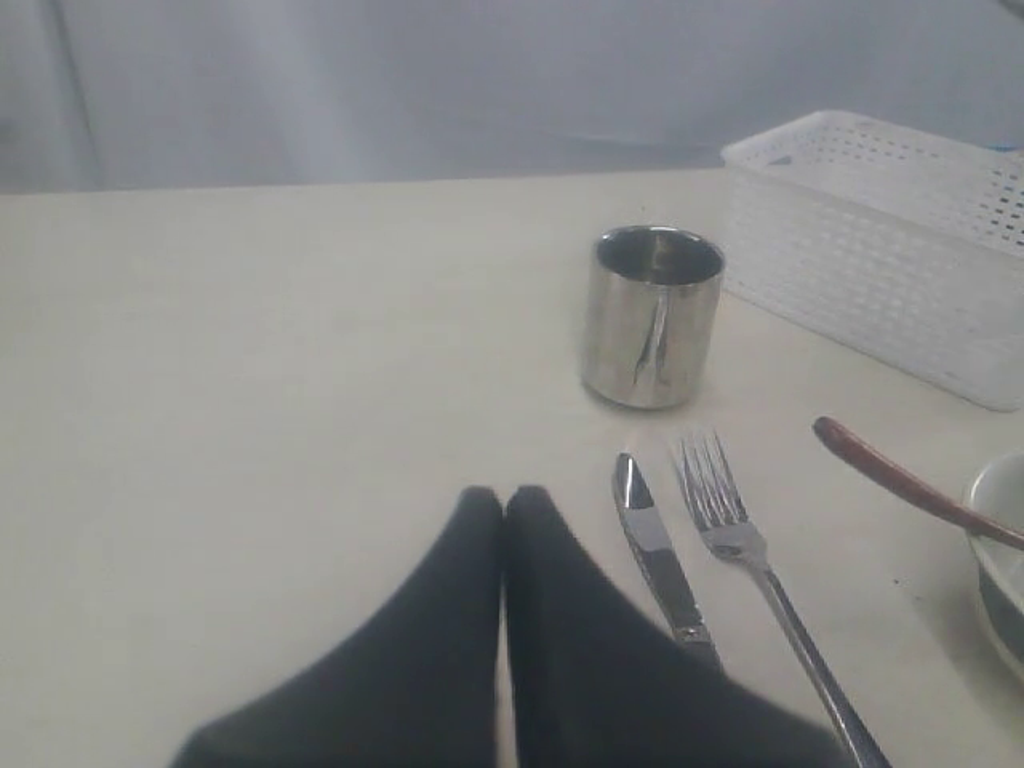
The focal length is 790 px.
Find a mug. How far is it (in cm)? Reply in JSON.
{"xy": [648, 314], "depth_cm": 39.5}
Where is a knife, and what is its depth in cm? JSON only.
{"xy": [656, 552], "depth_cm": 34.2}
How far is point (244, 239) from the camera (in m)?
0.60
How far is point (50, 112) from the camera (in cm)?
75.7
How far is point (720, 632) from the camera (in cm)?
31.5
